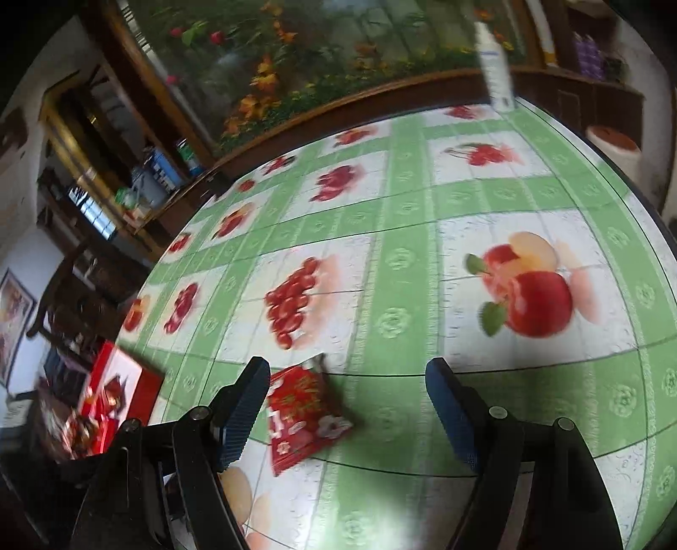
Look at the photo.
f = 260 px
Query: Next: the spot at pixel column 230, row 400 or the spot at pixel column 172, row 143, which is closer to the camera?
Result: The spot at pixel column 230, row 400
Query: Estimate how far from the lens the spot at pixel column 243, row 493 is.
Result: 131 millimeters
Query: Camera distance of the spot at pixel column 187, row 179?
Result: 1327 millimeters
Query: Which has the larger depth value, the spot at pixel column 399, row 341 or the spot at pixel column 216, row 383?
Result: The spot at pixel column 216, row 383
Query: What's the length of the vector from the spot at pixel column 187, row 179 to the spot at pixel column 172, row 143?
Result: 279 millimeters
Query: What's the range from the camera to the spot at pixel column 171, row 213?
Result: 1371 millimeters
